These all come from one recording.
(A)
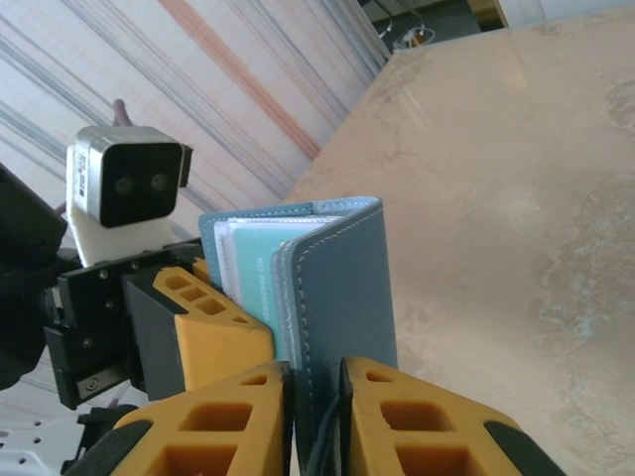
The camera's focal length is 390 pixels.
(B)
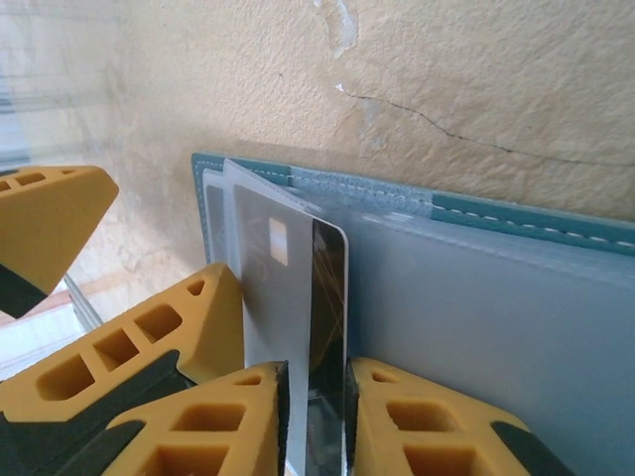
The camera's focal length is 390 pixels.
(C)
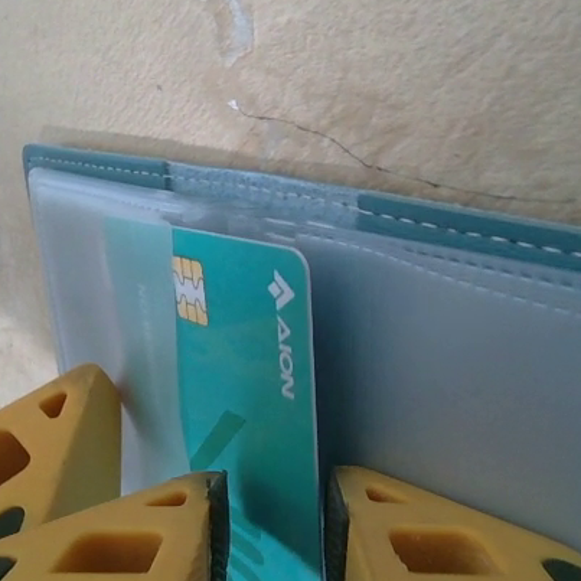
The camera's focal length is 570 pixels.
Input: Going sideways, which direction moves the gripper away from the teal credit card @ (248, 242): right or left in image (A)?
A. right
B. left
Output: A.
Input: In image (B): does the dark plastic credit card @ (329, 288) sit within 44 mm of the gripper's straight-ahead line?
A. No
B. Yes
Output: B.
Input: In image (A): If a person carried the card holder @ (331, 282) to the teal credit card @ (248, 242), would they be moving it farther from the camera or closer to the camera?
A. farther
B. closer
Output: A.
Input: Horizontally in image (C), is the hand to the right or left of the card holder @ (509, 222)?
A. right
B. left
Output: B.
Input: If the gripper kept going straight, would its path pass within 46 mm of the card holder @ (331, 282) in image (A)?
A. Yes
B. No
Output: A.
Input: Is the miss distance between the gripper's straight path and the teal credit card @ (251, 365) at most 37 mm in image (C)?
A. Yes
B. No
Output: A.
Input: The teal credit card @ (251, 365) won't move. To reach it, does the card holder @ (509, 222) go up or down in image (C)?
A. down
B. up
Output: A.
